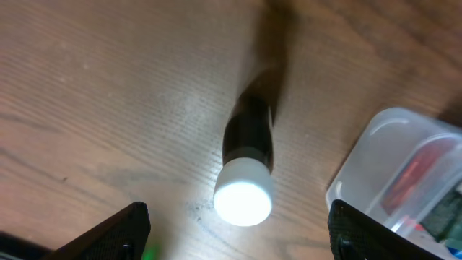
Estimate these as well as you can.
The white cap is how far from the camera in centimetres? Answer in a sentence.
The white cap lies at roughly 11.0 cm from the camera.

Give me the side offset to the white cap, measured from the fingertips. I need it in centimetres. Answer in a sentence.
For the fingers to line up with the white cap, the hand should shift 0.6 cm right.

